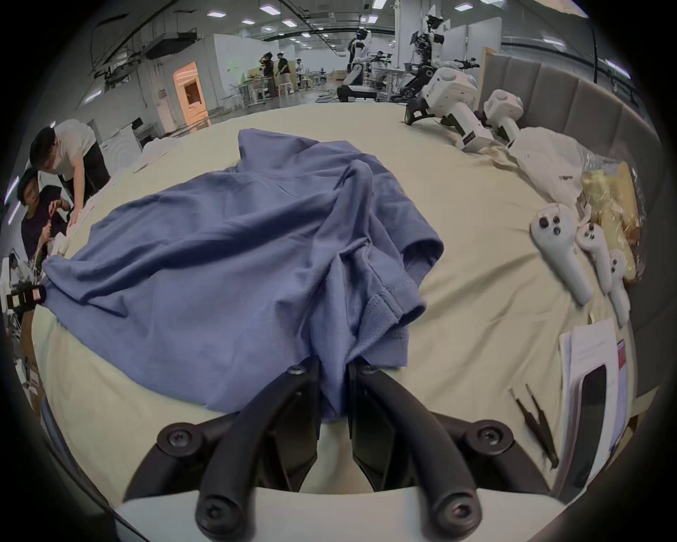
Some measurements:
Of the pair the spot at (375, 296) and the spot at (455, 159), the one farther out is the spot at (455, 159).
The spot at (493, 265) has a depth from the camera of 15.1 cm.
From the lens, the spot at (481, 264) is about 15.2 cm away.
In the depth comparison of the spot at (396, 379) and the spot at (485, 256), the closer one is the spot at (396, 379).
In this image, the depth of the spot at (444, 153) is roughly 29.2 cm.
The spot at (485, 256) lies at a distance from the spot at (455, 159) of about 22.8 cm.
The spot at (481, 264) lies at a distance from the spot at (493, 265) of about 1.5 cm.
